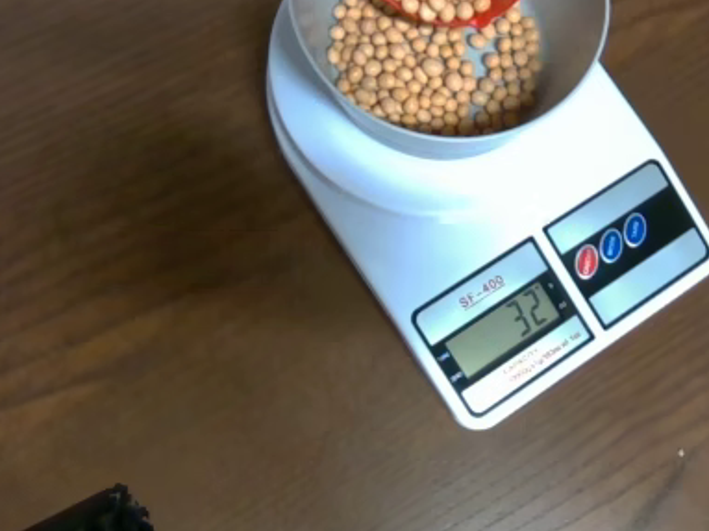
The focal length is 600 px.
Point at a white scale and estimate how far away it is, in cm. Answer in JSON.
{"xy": [524, 246], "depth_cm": 27.3}
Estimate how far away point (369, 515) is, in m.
0.269
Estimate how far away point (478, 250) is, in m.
0.269
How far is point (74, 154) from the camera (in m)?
0.280
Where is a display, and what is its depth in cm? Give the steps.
Pixel: (524, 317)
Edges: (456, 359), (548, 300)
Size in the image = sqrt((548 - 456)**2 + (359 - 300)**2) = 109 px
True size ~ 5.0 cm
Depth = focal length * true size / size in the image = 600 * 5.0 / 109 = 27.5 cm
